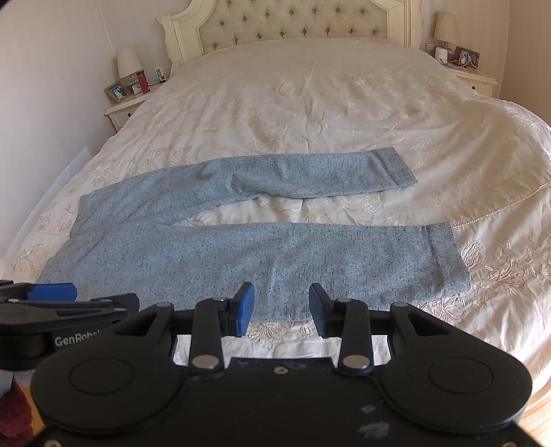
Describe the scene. A bedroom is seen from above the foot of a large bed with a cream patterned bedspread and a tufted headboard. A grey-blue garment that looks like pants is spread out on the bed, and a nightstand with a lamp stands on each side. A black gripper with blue-tipped fingers is open in the foreground.
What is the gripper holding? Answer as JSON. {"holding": null}
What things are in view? A bed with a cream bedspread and tufted headboard, a grey-blue garment, two nightstands, two lamps, picture frames and black grippers with blue tips are in view.
Quick one: depth of the spot at (x=141, y=82)? No need to be exact. Answer in a sentence. I'd say 1.5 m.
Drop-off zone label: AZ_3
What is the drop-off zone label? The drop-off zone label is AZ_3.
